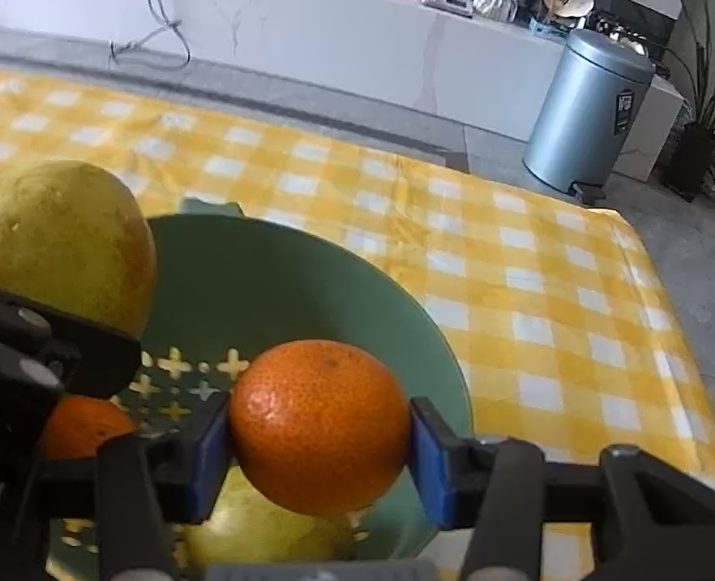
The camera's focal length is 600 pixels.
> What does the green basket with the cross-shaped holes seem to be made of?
It seems to be made of plastic.
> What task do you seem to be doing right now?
Picking or placing fruit
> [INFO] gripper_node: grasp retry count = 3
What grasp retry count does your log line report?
The log line reports a grasp retry count of 3.
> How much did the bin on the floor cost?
I can't tell the bin's price from a photo.
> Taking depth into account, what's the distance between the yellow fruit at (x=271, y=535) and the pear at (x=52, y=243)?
about 12.5 centimeters
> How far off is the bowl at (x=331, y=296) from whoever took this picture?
about 30.4 centimeters
